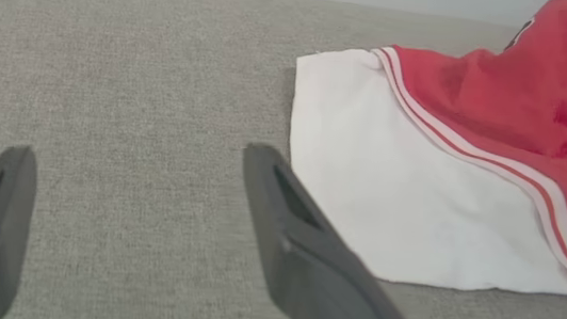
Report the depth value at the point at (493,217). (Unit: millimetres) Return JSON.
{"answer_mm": 273}
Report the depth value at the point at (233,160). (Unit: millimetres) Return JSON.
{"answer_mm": 252}
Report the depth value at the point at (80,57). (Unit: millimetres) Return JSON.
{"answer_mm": 275}
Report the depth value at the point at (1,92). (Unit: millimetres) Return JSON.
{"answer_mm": 241}
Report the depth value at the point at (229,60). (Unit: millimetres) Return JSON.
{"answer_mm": 309}
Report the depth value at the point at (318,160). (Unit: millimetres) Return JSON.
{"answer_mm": 264}
